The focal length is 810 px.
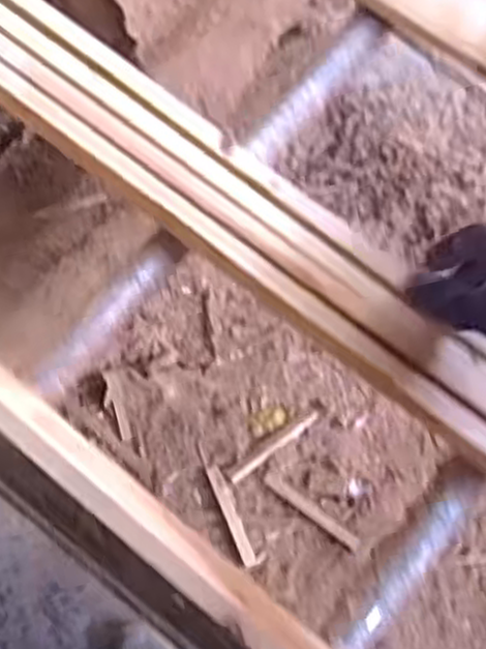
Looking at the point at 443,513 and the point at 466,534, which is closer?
the point at 443,513

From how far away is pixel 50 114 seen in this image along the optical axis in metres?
0.651

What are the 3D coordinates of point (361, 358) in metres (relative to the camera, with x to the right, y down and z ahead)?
(0.088, 0.027, 0.619)

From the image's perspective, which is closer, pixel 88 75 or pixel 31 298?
pixel 88 75

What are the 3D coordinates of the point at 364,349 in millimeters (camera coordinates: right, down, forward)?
(90, 20, 620)

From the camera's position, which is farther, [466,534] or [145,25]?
[466,534]

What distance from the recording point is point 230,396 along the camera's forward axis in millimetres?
1483

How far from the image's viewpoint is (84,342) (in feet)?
2.065

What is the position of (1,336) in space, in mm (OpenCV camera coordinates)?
(-374, 20, 1244)

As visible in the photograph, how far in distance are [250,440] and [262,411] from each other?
0.192 ft

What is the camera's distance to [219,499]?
140.5 centimetres

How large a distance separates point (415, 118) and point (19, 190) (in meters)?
0.852

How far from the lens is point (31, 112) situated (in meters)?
0.655

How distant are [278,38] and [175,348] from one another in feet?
1.887

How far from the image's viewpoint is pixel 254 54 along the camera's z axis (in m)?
1.403

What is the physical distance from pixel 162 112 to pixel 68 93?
7.5cm

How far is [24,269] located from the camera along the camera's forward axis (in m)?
1.539

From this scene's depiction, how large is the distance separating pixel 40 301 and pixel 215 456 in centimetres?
42.4

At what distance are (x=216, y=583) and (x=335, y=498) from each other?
38.05 inches

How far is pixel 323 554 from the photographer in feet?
4.611

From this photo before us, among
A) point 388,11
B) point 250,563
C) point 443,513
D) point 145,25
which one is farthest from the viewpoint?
point 250,563

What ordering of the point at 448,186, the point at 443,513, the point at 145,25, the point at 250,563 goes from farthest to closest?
1. the point at 448,186
2. the point at 250,563
3. the point at 145,25
4. the point at 443,513

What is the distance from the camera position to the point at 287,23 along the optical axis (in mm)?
1453
